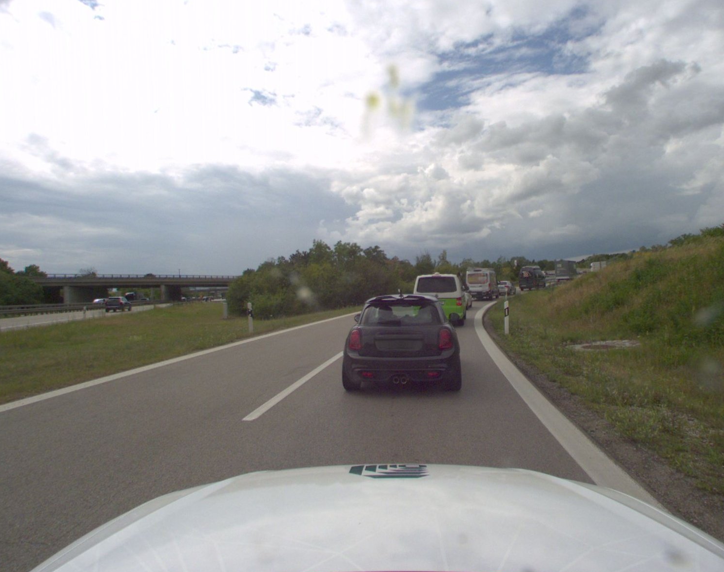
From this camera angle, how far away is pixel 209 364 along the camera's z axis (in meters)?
9.75

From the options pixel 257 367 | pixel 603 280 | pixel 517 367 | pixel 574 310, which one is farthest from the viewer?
pixel 603 280

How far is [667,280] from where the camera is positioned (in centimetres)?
1441

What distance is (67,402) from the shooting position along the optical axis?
6.73 metres

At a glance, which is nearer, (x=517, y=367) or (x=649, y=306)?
(x=517, y=367)

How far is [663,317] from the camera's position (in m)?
11.5

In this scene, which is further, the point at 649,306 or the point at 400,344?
the point at 649,306

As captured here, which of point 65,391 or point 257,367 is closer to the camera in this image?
point 65,391

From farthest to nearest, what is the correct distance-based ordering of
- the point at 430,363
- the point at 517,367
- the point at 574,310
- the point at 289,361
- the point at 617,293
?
1. the point at 574,310
2. the point at 617,293
3. the point at 289,361
4. the point at 517,367
5. the point at 430,363

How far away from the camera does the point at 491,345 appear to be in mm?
11621

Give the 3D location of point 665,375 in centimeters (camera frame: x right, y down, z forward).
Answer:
(519, 151, 786)

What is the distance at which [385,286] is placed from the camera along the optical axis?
158 ft

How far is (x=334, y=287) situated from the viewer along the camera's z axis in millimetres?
42516

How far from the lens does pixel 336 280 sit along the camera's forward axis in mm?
49961

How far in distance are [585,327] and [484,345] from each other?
5.07 meters

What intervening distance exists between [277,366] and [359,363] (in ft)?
10.9

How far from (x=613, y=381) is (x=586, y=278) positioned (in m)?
24.0

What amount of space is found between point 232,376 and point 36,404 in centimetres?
282

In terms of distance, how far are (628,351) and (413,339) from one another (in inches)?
224

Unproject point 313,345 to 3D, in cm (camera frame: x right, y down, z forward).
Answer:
(-129, 156, 1275)

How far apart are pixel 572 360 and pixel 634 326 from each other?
423 centimetres

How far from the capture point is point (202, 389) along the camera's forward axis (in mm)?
7378

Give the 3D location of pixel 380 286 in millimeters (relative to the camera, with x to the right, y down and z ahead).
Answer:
(1843, 51, 46735)
